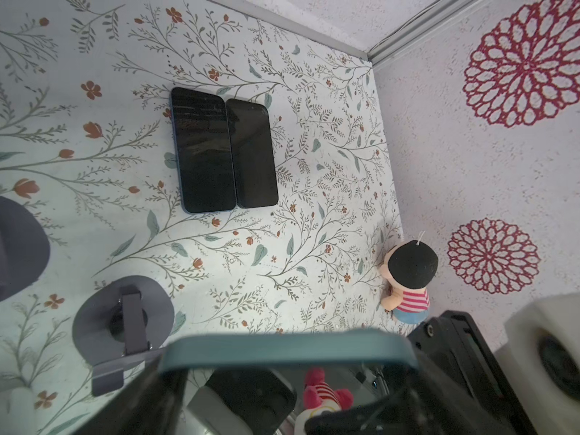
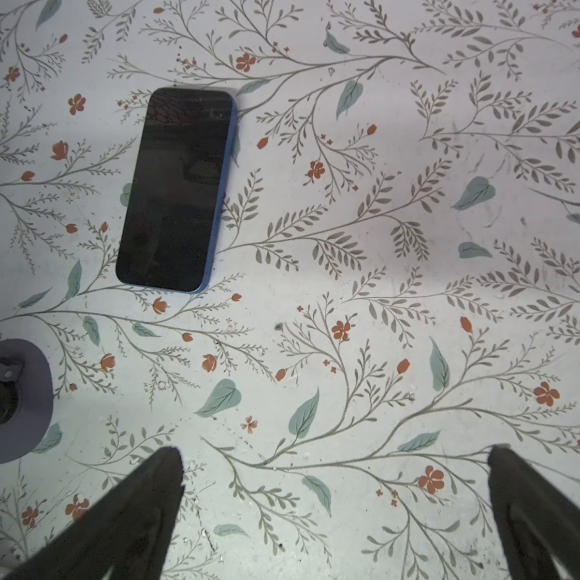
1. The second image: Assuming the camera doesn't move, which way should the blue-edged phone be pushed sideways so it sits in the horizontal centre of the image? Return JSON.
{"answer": "right"}
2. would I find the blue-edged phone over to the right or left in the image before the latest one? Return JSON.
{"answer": "left"}
